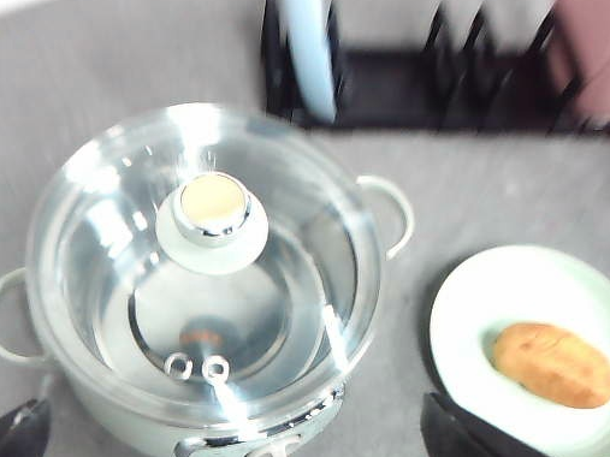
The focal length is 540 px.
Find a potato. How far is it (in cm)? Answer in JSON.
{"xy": [544, 357], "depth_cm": 44.8}
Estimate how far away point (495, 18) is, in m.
0.711
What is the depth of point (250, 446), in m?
0.344
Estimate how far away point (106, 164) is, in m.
0.404
